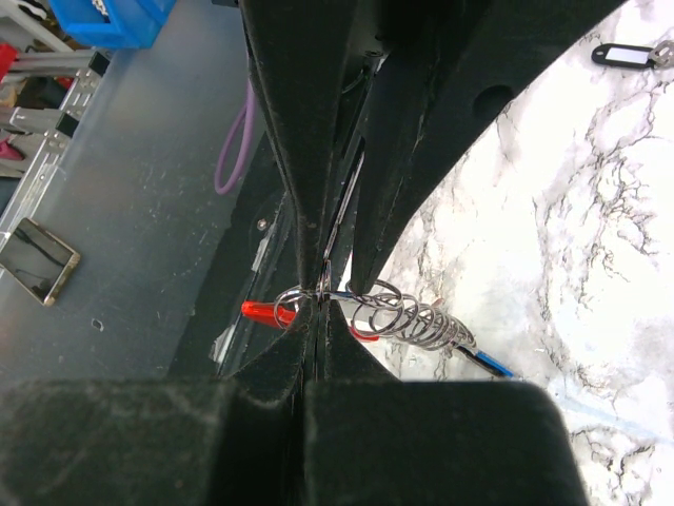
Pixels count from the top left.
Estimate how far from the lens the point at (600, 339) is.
Roughly 28.6 centimeters.
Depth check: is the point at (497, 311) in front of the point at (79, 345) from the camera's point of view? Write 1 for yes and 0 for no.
1
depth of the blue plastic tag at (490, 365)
30.2 centimeters, roughly.
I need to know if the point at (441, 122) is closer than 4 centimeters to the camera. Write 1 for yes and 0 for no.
0
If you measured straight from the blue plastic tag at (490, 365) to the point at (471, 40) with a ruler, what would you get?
Best guess: 27.4 centimeters.
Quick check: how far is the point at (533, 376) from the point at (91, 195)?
59.4 centimeters or so.
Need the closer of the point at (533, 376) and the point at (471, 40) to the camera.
It's the point at (471, 40).
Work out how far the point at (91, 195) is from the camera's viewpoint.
Its depth is about 58.1 centimeters.
